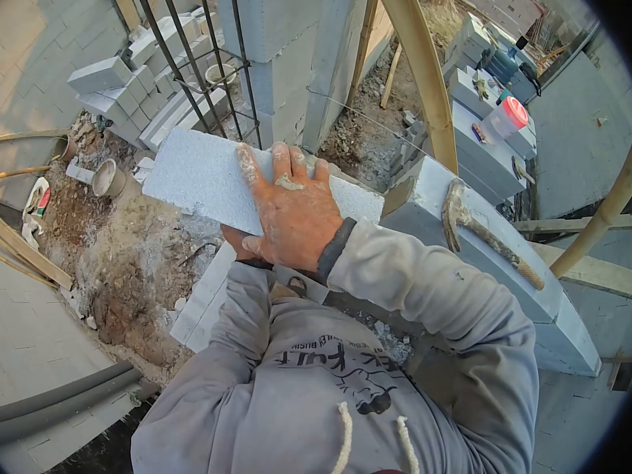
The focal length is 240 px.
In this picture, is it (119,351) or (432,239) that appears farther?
(119,351)

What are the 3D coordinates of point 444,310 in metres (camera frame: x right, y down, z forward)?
(0.120, 0.068, 0.196)

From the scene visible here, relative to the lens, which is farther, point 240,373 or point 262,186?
point 240,373

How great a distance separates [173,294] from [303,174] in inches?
58.30

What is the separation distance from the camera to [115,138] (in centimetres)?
148.1

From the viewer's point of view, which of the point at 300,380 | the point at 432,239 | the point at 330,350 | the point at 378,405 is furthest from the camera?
the point at 432,239

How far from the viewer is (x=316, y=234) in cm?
21.8

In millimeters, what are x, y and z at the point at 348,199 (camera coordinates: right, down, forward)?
(40, -46, 294)

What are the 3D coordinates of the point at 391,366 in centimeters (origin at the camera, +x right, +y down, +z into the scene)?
(10.5, 17.2, 28.2)

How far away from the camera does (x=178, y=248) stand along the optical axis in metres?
1.412

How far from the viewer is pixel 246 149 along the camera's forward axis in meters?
0.254

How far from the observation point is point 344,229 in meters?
0.219

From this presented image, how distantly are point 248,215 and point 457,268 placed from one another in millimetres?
231

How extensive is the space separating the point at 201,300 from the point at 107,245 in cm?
113.6

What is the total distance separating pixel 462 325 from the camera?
0.190m

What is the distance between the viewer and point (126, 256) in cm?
135.4

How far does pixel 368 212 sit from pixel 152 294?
5.379 feet

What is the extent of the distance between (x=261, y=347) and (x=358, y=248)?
0.858ft

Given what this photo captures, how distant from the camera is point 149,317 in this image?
1.328 metres

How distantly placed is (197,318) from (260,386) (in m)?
0.929

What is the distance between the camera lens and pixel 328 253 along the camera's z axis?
0.212 metres

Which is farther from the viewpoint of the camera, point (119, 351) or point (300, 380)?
point (119, 351)

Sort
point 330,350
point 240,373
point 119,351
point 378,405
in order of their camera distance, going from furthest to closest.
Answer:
point 119,351 > point 330,350 > point 240,373 > point 378,405
